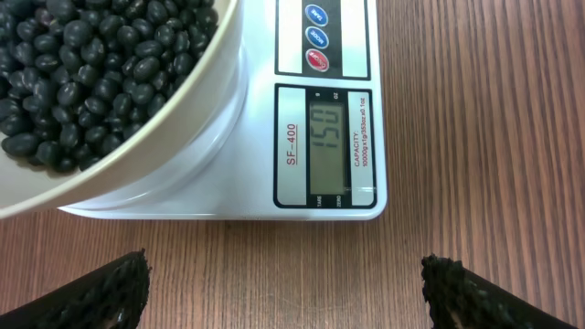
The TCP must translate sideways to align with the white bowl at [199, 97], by 2.6 cm to the left.
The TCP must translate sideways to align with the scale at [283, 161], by 0.4 cm to the left.
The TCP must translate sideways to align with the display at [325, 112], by 1.9 cm to the right.
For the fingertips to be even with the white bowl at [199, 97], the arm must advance 1.4 cm.
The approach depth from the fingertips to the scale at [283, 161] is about 7.1 cm.
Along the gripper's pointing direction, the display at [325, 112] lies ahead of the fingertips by 9.0 cm.
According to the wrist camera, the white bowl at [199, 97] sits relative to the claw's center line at 5.2 cm up.
